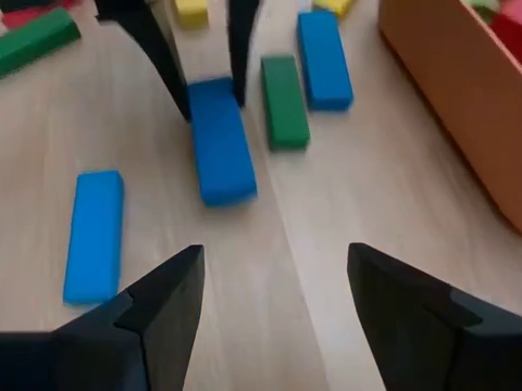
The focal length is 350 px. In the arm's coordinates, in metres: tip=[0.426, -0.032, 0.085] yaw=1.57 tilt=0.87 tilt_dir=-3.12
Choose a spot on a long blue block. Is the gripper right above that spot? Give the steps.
Long blue block: pixel (92, 272)
Spot straight below the gripper: (265, 314)
Error right in the picture ≈ -0.090 m
Error up in the picture ≈ 0.018 m
Picture right, in the arm's axes = (cos(yaw), sin(yaw)) = (cos(1.57), sin(1.57)) = (0.001, 1.000)
Picture up, in the arm's axes = (-sin(yaw), cos(yaw)) = (-1.000, 0.001)
Move = error right · picture right + error up · picture up = -0.090 · (0.001, 1.000) + 0.018 · (-1.000, 0.001) = (-0.018, -0.090) m
Target = tip + move = (0.426, -0.032) + (-0.018, -0.090) = (0.408, -0.122) m
Length of the move = √((-0.018)² + (-0.090)²) = 0.092 m
Lined up (within 0.02 m)? 0.092 ≥ 0.02, so no
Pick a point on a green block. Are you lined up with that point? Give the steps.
Green block: pixel (5, 53)
Spot straight below the gripper: (265, 314)
Error right in the picture ≈ -0.183 m
Error up in the picture ≈ 0.176 m
Picture right, in the arm's axes = (cos(yaw), sin(yaw)) = (cos(1.57), sin(1.57)) = (0.001, 1.000)
Picture up, in the arm's axes = (-sin(yaw), cos(yaw)) = (-1.000, 0.001)
Move = error right · picture right + error up · picture up = -0.183 · (0.001, 1.000) + 0.176 · (-1.000, 0.001) = (-0.176, -0.183) m
Target = tip + move = (0.426, -0.032) + (-0.176, -0.183) = (0.250, -0.215) m
Length of the move = √((-0.176)² + (-0.183)²) = 0.254 m
Lined up (within 0.02 m)? 0.254 ≥ 0.02, so no
